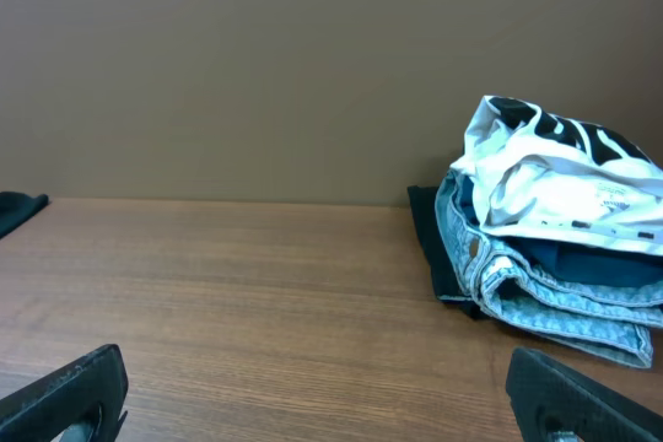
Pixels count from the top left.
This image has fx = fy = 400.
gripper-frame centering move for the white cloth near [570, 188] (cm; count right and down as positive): 21.2, 4.7
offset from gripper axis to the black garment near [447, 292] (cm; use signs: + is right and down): 12.2, 16.2
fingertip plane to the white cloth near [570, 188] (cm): 25.5
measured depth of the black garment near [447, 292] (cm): 40.1
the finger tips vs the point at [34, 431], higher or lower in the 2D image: higher
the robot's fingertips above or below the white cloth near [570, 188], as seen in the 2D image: below
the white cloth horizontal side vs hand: right
